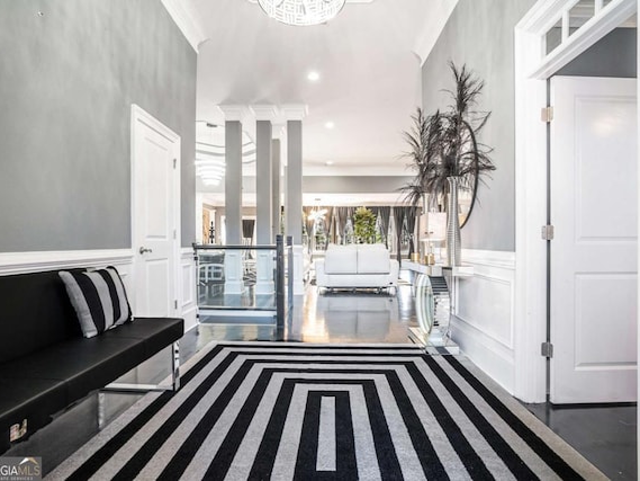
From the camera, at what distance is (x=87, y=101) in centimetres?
252

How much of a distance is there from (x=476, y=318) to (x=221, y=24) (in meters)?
4.14

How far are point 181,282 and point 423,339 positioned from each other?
2622 mm

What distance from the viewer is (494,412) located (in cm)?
212

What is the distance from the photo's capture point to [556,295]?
2287 mm

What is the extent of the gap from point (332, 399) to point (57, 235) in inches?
76.6

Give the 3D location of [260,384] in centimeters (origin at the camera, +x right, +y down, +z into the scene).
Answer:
(-41, 99, 255)

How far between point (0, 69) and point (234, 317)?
324cm

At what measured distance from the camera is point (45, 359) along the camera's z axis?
5.68ft

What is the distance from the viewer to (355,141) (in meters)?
8.89

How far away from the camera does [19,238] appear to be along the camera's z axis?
1.98 metres

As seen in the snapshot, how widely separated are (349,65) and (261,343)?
3.85 m

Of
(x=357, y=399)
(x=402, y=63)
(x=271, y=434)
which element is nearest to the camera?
(x=271, y=434)

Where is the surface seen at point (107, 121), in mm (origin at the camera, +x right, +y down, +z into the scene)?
(-1558, -876, 2755)

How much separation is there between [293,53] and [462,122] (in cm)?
270

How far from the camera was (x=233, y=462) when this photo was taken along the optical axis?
5.48 ft

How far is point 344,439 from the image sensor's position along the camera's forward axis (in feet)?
6.07

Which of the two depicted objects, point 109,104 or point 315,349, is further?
point 315,349

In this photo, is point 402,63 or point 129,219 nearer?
point 129,219

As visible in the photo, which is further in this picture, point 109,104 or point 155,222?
point 155,222

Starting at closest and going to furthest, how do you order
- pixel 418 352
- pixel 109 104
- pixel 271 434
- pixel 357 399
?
pixel 271 434 < pixel 357 399 < pixel 109 104 < pixel 418 352

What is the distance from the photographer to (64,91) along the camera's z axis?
2.30 metres

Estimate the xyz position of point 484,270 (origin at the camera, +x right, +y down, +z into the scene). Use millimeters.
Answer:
(1301, 240, 2888)
